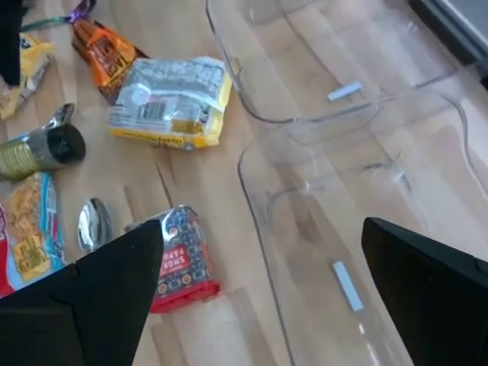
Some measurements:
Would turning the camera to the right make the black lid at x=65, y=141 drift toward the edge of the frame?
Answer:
yes
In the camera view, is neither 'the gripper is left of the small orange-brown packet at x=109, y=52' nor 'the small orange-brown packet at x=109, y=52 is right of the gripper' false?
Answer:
no
